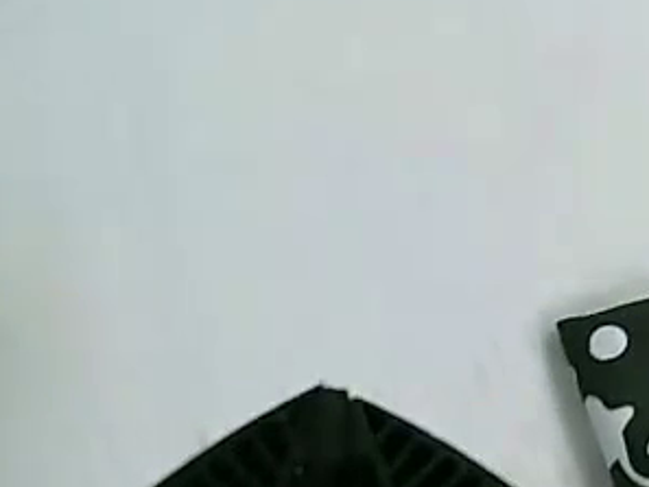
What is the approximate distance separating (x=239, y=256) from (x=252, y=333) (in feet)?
0.088

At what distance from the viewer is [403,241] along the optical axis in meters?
0.327

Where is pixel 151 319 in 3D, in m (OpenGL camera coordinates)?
(-0.058, -0.026, -0.339)

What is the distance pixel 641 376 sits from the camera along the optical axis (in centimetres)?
28.0

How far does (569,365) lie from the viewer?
0.307 metres

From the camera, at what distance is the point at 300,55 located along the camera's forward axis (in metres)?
0.348

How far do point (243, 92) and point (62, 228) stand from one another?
0.079m

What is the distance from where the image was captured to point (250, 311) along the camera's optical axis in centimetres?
33.3

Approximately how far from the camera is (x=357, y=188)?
0.334m

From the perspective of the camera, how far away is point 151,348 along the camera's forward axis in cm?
33.7

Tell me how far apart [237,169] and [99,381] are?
0.281ft

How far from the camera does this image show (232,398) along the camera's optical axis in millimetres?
328

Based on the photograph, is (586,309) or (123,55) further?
(123,55)

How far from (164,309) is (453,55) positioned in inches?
5.15

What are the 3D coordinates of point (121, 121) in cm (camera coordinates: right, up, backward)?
(-7.1, 4.3, -35.7)

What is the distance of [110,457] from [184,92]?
0.128m

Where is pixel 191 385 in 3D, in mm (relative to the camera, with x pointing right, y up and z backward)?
(-44, -47, -332)

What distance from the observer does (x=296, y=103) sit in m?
0.345

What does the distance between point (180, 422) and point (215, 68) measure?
0.124 m
